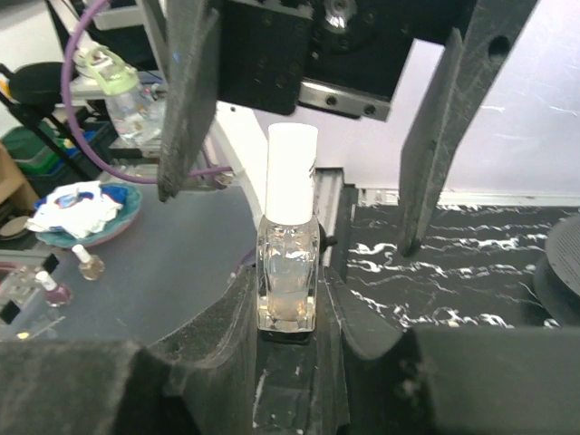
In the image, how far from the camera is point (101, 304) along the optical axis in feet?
2.131

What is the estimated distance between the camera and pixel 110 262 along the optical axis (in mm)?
724

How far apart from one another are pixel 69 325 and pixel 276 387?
358 mm

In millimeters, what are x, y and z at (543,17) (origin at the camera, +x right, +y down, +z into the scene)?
(383, -302, 585)

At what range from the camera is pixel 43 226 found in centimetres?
73.1

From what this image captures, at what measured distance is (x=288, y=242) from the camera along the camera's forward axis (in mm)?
124

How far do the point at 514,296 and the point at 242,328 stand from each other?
1.887ft

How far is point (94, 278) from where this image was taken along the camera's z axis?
0.694 metres

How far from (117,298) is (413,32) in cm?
63.2

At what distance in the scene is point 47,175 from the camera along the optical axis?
2.078 metres

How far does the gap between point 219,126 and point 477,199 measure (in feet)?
1.635

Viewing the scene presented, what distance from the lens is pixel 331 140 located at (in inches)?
31.68

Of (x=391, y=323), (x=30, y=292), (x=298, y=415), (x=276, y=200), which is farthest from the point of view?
(x=30, y=292)

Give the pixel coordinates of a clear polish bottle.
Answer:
(287, 272)

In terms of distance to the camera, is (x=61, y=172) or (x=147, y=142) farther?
(x=61, y=172)

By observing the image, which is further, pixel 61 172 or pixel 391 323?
pixel 61 172

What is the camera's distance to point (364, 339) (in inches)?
2.94

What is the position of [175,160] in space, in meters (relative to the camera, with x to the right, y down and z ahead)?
(-0.040, -0.020, 0.140)
